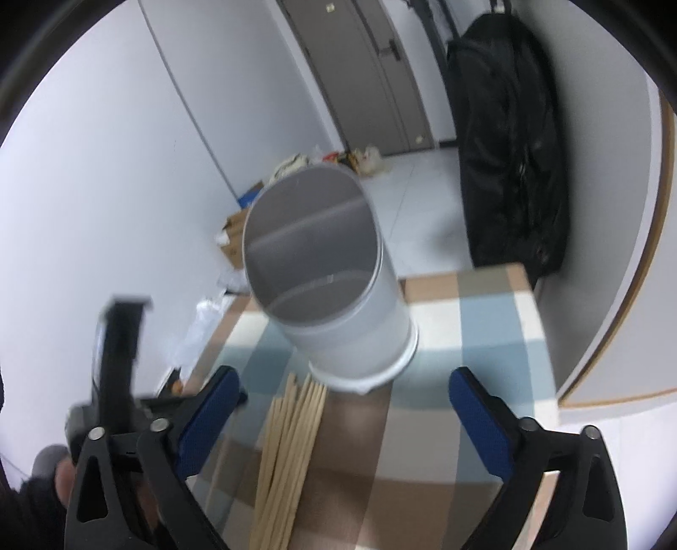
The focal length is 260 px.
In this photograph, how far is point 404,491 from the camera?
150 mm

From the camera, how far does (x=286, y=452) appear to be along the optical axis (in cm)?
20.5

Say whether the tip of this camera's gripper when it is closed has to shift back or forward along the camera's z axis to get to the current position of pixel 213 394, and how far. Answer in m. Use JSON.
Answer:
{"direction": "back", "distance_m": 0.046}

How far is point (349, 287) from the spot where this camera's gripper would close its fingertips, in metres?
0.063

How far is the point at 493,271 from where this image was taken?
0.893 ft

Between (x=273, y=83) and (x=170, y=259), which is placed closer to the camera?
(x=170, y=259)

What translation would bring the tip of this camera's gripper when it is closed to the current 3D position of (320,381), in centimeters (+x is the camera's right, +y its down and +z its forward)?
(-2.7, 5.1, 11.9)

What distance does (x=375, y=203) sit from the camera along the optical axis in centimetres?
148.9

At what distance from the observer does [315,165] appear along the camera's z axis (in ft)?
0.656

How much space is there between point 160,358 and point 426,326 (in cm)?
107.0

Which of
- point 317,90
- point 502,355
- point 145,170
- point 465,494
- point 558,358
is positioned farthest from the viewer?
point 317,90

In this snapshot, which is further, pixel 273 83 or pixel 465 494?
pixel 273 83

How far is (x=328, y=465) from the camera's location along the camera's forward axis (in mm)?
187

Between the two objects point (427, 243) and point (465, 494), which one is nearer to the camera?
point (465, 494)

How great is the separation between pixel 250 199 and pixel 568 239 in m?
1.329

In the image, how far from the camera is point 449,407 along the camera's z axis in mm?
189

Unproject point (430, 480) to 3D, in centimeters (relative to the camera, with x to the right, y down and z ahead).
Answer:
(6.2, 13.9, 15.0)

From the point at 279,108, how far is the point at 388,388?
79.34 inches

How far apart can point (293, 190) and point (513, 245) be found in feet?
0.992

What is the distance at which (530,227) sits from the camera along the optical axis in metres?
0.275

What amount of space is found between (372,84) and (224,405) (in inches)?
96.78

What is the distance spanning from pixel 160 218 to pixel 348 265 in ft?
3.487

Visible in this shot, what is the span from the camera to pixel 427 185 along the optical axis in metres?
1.456

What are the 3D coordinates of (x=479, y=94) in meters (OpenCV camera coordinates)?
(0.149, -0.223, 0.198)

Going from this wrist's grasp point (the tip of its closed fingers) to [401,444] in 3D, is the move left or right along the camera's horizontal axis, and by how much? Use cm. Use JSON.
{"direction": "right", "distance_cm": 4.3}

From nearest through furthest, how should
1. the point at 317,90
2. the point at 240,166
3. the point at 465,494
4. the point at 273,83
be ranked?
the point at 465,494 → the point at 240,166 → the point at 273,83 → the point at 317,90

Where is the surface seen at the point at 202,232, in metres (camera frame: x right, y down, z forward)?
(-0.676, -0.288, 1.065)
